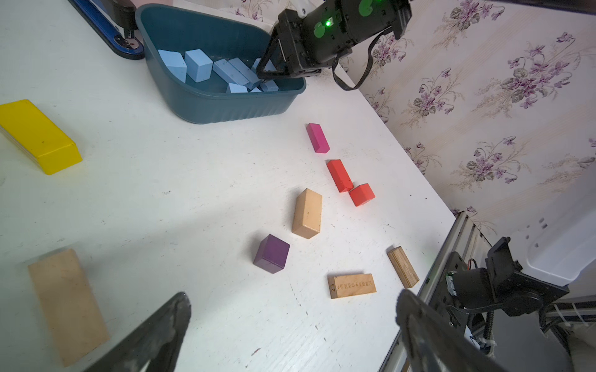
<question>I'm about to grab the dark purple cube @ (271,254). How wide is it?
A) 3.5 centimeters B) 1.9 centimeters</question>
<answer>A</answer>
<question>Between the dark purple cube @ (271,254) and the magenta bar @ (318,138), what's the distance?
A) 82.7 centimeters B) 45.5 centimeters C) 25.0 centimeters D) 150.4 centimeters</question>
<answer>C</answer>
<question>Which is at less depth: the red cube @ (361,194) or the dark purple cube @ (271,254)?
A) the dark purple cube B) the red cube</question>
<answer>A</answer>
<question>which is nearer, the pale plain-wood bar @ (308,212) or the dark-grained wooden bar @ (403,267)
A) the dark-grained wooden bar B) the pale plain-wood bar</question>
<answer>B</answer>
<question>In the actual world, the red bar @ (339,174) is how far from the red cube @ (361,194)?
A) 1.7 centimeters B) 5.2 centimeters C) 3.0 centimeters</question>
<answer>B</answer>
